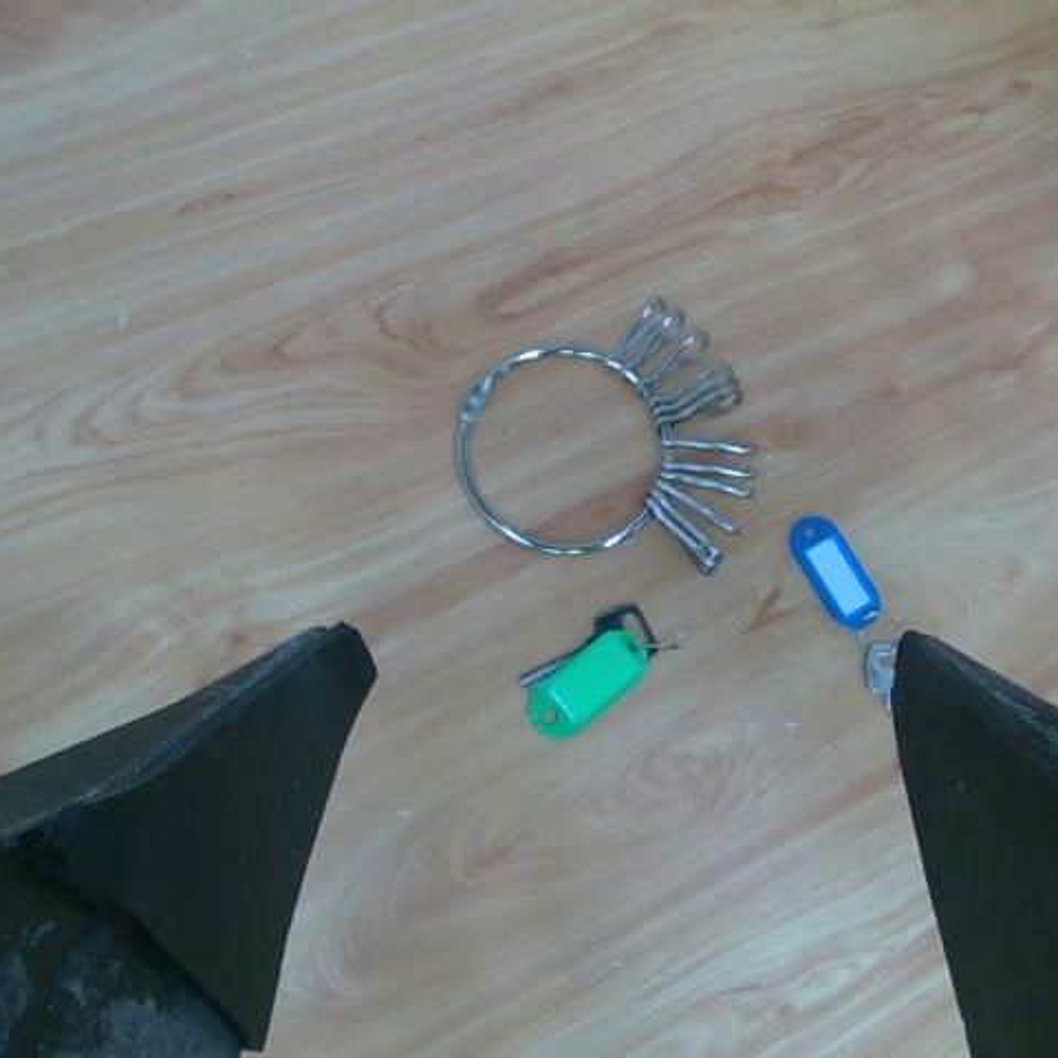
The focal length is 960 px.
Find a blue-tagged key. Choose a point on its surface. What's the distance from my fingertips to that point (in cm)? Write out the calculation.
Where the fingertips would meet: pixel (616, 650), depth: about 14.9 cm
Blue-tagged key: pixel (825, 556), depth: about 37.6 cm
Forward = object depth - fingertip depth = 37.6 - 14.9 = 22.7 cm
Right of the fingertips: about 8.0 cm
Down from the fingertips: about -1.0 cm
Total distance = sqrt(forward^2 + right^2 + down^2) = sqrt(22.7^2 + 8.0^2 + (-1.0)^2) = 24.1 cm
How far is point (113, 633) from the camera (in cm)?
32.7
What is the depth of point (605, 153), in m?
0.407
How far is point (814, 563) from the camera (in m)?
0.375
